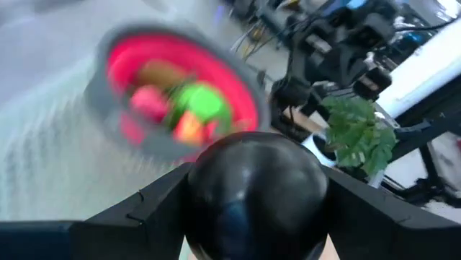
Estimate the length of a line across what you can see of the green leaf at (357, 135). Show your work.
True span ≈ 14.2 cm
Edge pixels: (326, 138), (394, 132)
Span in the image = √((394 - 326)² + (138 - 132)²) = 68 px
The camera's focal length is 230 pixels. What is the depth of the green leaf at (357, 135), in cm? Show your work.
Distance from the camera = focal length · true span / span in the image = 230 · 14.2 / 68 = 48.0 cm
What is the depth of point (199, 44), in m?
0.325
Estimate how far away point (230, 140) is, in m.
0.090
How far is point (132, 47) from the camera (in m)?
0.269
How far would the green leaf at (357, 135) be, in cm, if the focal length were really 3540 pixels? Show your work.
Distance from the camera = focal length · true span / span in the image = 3540 · 14.2 / 68 = 739.2 cm
